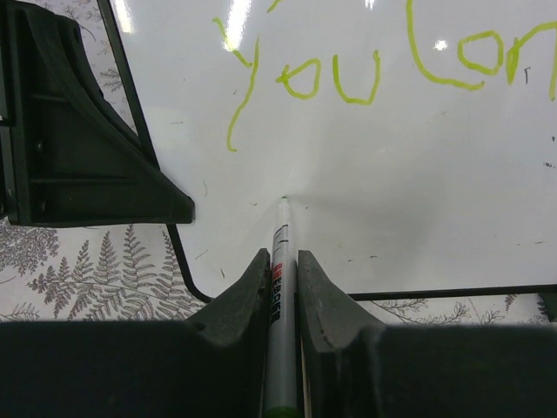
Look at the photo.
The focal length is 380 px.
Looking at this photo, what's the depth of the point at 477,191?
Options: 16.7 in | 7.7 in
7.7 in
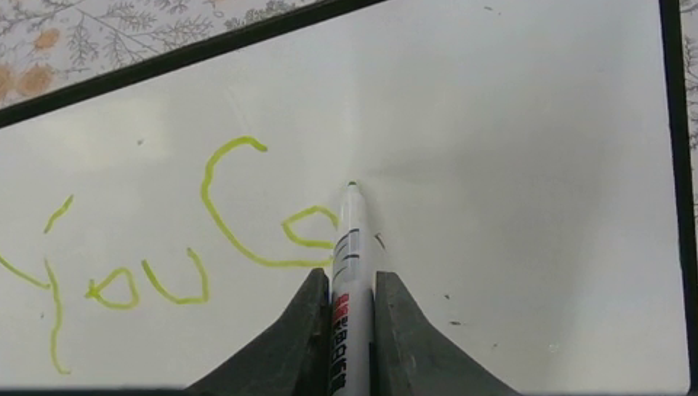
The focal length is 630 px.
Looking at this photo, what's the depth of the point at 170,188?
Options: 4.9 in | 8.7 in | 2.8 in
8.7 in
